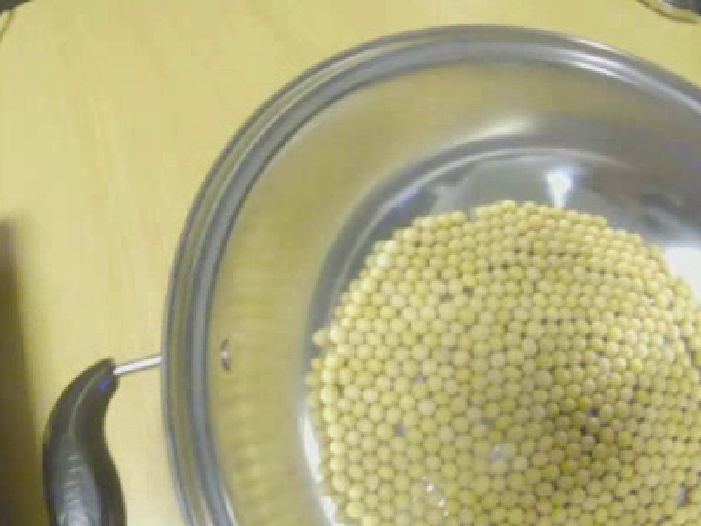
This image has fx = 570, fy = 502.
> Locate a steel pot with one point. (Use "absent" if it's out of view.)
column 266, row 282
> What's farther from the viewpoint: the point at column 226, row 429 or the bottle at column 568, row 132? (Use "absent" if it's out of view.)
absent
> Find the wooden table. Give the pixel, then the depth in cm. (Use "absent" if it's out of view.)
column 84, row 73, 35cm
